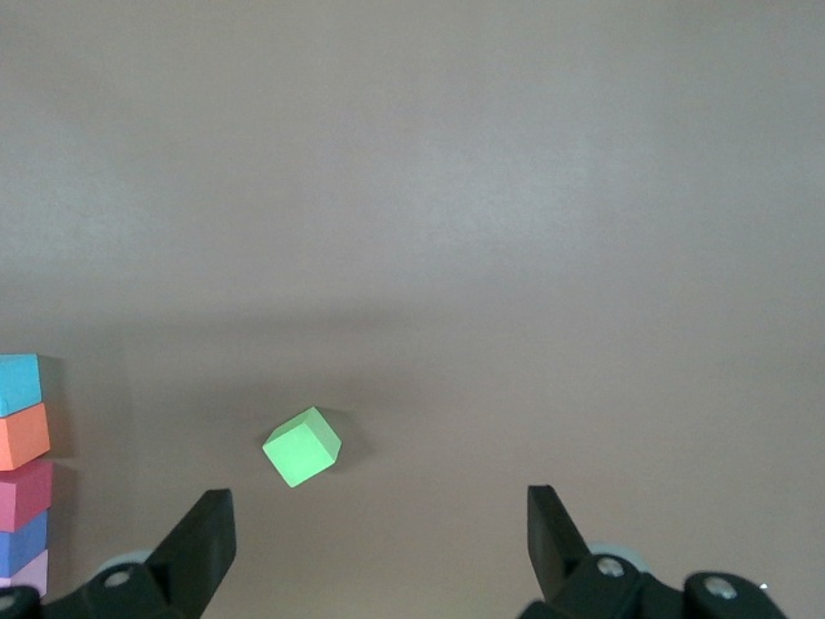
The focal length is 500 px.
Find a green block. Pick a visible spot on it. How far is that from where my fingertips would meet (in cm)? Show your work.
Where the fingertips would meet: at (382, 493), depth ≈ 16.4 cm
Green block: at (300, 449), depth ≈ 55.8 cm
Ahead = object depth − fingertip depth = 55.8 − 16.4 = 39.4 cm
Right of the fingertips ≈ -11.8 cm
Down from the fingertips ≈ 9.5 cm
Distance = √(ahead² + right² + down²) = √(39.4² + (-11.8)² + 9.5²) = 42.2 cm
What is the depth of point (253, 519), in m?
0.63
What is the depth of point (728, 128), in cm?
57.2
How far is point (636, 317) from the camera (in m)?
0.60
